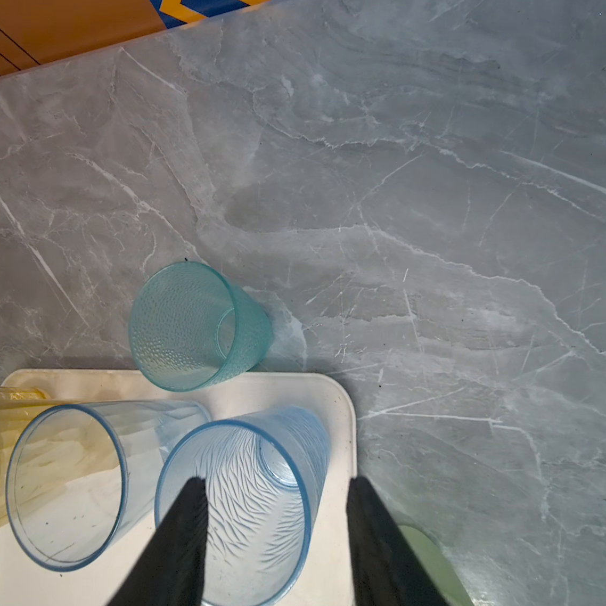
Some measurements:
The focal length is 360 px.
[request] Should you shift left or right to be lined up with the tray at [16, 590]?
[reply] left
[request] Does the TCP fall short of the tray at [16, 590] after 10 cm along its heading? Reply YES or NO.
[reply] YES
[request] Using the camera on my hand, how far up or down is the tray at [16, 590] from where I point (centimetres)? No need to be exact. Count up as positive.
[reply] -33
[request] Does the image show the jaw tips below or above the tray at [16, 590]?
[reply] above
